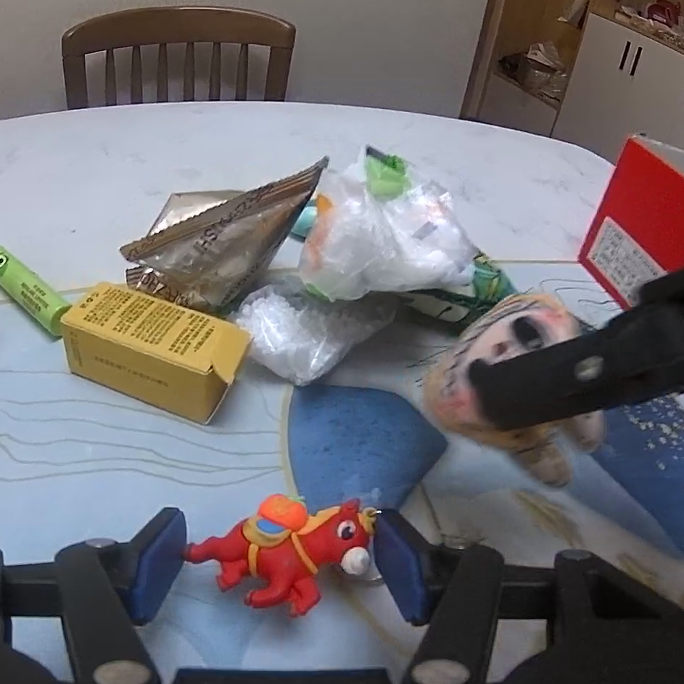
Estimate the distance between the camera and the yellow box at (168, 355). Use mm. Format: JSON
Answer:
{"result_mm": 202}
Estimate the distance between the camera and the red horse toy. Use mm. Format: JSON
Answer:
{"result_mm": 146}
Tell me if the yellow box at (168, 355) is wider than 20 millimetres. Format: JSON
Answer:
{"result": true}
